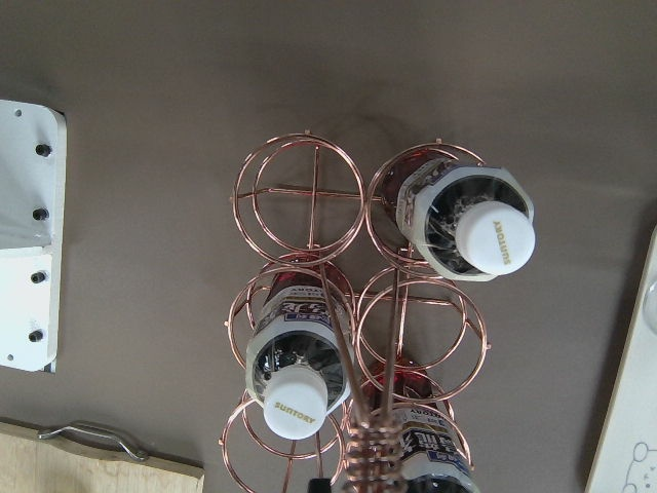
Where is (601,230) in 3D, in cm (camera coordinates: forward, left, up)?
(40.2, -22.9, 1.6)

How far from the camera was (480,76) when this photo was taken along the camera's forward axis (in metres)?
0.393

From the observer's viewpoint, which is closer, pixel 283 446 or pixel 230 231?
pixel 230 231

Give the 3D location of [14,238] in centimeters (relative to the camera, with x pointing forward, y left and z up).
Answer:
(43.2, 28.5, 1.0)

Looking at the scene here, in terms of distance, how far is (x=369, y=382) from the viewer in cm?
40.3

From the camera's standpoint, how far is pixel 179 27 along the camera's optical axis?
1.366ft

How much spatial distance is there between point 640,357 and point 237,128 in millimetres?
404

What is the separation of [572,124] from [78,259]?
0.462 metres

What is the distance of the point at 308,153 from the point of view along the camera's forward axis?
0.421 metres

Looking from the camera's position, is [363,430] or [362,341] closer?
[363,430]

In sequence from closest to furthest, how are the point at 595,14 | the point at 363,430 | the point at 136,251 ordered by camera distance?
the point at 363,430 → the point at 595,14 → the point at 136,251

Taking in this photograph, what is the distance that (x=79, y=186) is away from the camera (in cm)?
45.1

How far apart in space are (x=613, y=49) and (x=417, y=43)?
0.508ft

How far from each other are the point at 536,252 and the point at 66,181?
434 millimetres

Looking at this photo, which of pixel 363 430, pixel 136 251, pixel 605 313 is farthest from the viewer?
pixel 136 251

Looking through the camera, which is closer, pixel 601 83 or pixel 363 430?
pixel 363 430

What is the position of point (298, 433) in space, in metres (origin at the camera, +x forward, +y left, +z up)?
(0.225, 0.014, -0.087)

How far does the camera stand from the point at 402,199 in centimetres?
30.4

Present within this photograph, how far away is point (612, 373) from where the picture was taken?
1.376 ft

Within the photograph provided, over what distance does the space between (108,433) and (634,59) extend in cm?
58.8

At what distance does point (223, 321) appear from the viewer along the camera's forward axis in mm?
456

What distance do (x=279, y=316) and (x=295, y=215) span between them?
0.167m

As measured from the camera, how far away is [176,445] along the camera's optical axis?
48.3 cm
